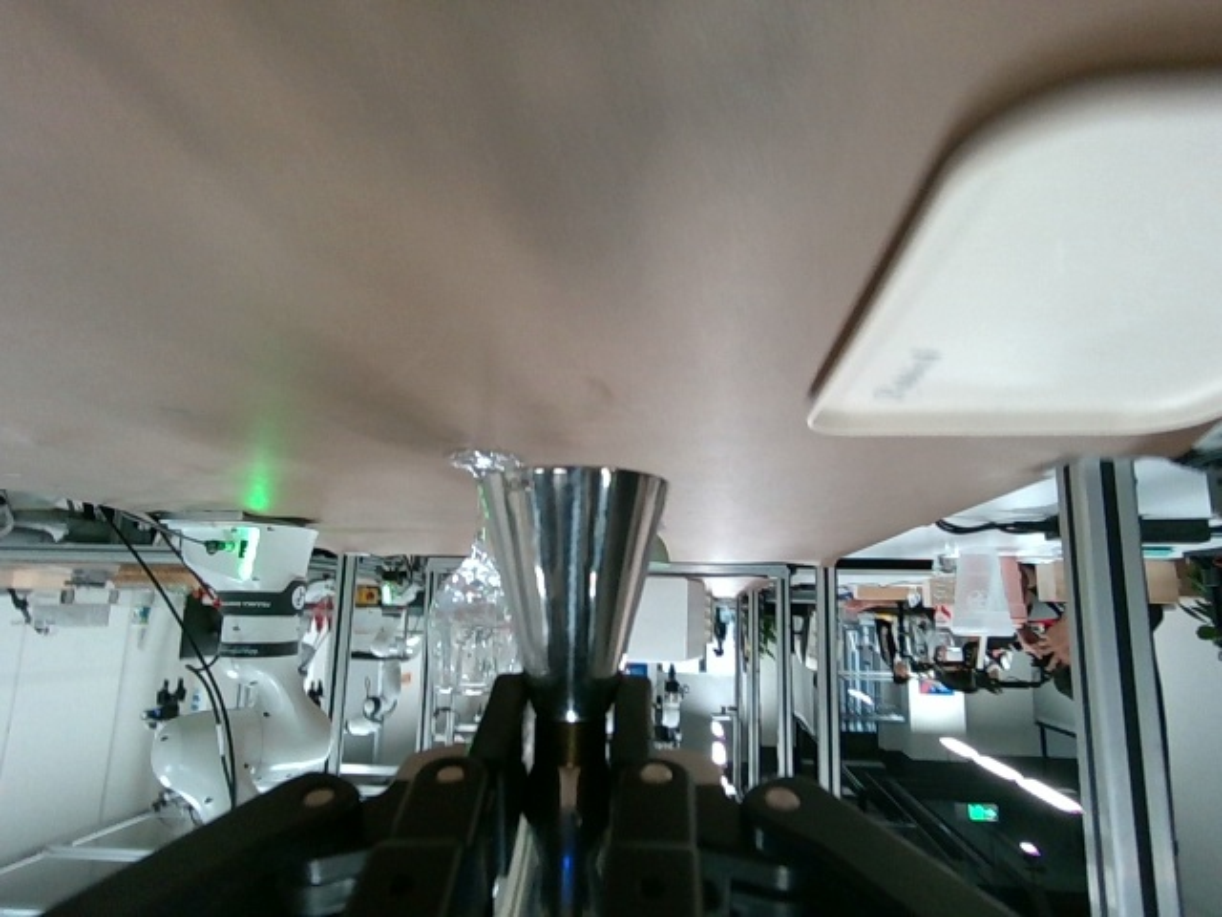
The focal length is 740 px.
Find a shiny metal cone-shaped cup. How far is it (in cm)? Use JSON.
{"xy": [569, 530], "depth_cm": 14.0}
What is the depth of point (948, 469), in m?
0.648
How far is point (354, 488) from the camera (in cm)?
82.5
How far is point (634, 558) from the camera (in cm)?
14.7
